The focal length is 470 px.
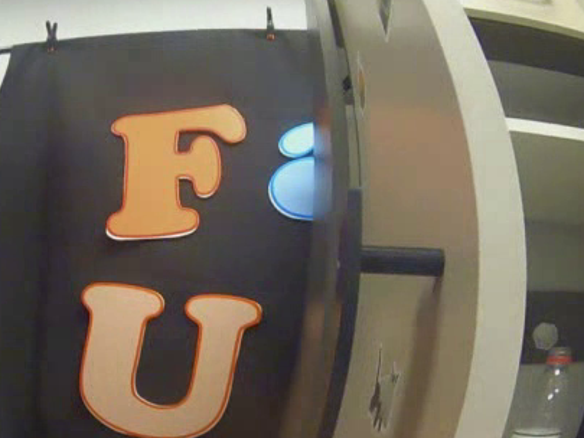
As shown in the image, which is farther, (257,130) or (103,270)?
(257,130)

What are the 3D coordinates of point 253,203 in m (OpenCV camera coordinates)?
(-0.070, -0.030, 0.837)

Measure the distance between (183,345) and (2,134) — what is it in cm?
63.3

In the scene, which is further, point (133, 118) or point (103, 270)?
point (133, 118)

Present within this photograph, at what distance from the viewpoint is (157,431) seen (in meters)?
0.700

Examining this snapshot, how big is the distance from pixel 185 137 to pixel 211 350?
1.510 ft

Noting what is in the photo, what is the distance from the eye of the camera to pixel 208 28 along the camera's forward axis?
102.2cm

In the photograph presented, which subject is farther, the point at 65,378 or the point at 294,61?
the point at 294,61

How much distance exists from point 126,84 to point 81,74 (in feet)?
0.426

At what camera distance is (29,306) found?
28.88 inches

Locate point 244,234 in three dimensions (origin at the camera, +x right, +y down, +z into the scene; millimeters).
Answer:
(-84, 30, 815)

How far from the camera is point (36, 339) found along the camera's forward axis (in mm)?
727

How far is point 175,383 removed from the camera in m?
0.725

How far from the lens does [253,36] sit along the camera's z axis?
0.992 meters

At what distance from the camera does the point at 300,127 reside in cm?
90.6

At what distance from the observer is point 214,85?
36.76 inches

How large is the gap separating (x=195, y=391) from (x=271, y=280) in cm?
24.8
